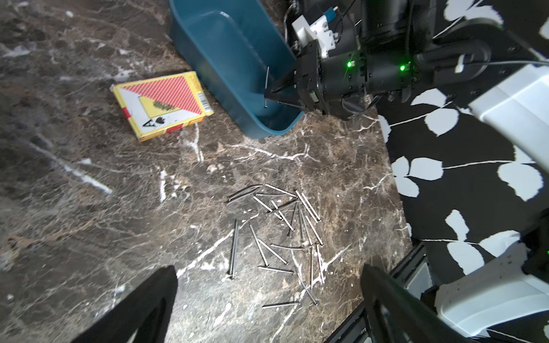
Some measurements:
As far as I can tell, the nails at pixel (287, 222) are 14.0 inches from the camera.
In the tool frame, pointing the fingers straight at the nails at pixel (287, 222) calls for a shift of 1.3 inches right and 6.3 inches down.
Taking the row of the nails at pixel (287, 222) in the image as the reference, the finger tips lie below it.
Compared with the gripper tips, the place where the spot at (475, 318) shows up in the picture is lower.
